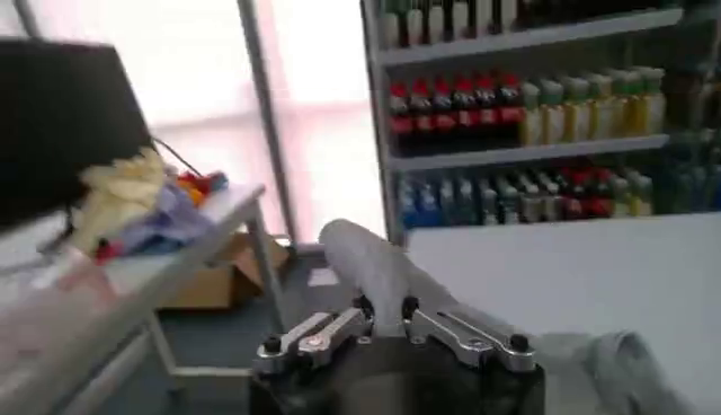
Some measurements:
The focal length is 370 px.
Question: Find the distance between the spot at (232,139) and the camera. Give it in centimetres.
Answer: about 206.7 cm

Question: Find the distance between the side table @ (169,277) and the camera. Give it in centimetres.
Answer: about 64.1 cm

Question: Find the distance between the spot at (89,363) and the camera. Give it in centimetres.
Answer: about 48.9 cm

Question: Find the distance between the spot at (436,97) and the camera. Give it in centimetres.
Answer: about 126.0 cm

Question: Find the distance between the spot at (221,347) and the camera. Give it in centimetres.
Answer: about 164.7 cm

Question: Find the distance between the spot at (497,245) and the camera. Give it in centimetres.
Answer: about 53.8 cm

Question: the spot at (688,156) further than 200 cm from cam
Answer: no

